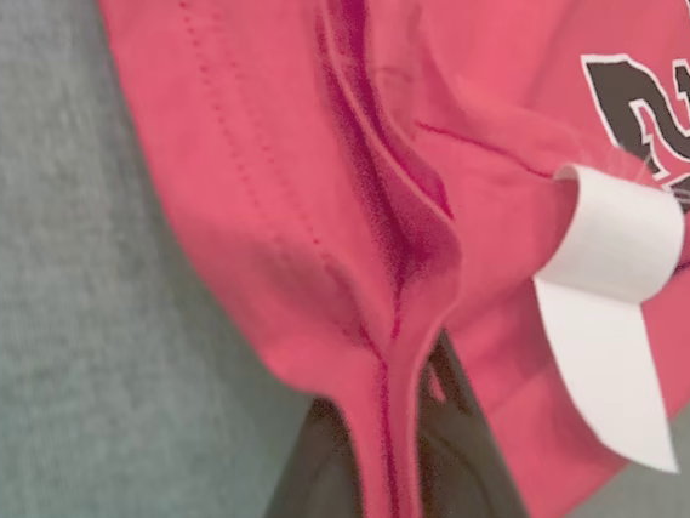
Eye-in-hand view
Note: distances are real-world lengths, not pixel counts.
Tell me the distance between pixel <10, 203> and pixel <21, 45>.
approximately 2.8 centimeters

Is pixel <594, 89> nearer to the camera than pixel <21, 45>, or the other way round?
pixel <21, 45>

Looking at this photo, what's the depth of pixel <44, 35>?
approximately 10.7 centimeters

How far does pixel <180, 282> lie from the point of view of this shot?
approximately 11.2 centimeters

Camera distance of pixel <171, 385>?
approximately 10.8 centimeters

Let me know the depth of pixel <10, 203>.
approximately 9.9 centimeters

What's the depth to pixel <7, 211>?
approximately 9.9 centimeters

